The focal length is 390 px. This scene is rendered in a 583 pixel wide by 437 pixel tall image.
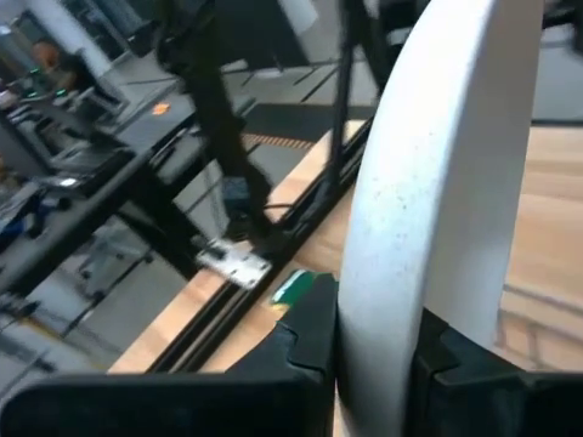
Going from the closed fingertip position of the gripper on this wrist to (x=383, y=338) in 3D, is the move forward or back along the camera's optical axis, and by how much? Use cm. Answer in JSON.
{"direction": "back", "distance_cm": 3.9}

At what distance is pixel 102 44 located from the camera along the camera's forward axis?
403.4 cm

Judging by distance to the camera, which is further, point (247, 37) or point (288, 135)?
point (247, 37)

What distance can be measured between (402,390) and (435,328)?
13mm

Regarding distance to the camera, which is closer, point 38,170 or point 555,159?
point 555,159

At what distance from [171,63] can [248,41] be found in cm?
342.8

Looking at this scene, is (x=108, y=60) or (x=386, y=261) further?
(x=108, y=60)

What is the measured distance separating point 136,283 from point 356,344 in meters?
2.519

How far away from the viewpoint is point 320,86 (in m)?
3.125

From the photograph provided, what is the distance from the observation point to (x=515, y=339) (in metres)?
0.389

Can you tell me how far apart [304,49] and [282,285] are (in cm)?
312.5

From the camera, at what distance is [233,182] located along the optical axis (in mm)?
555

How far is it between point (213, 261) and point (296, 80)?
9.881 feet

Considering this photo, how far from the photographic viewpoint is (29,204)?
0.939 metres

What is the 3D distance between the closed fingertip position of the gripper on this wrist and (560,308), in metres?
0.390

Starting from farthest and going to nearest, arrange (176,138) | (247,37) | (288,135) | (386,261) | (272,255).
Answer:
(247,37) > (288,135) > (176,138) > (272,255) > (386,261)

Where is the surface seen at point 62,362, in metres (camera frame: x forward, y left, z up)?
(2.191, 1.241, -0.783)

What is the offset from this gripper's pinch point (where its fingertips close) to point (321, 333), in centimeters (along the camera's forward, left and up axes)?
(-3.9, 1.1, 0.0)

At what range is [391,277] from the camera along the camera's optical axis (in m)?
0.069

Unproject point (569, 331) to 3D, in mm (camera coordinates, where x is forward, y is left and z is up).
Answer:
(369, -275, -112)

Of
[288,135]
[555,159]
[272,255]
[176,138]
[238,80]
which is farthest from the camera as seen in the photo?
[238,80]

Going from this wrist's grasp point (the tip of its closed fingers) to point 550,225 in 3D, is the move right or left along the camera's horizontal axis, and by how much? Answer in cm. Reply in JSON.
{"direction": "right", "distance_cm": 29.9}

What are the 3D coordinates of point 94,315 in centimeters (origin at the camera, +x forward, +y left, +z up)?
(236.6, 115.6, -56.8)

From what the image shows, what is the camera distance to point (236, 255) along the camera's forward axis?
2.255 ft

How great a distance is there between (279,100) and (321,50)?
564mm

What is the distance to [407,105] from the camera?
7.1cm

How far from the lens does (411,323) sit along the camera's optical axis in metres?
0.066
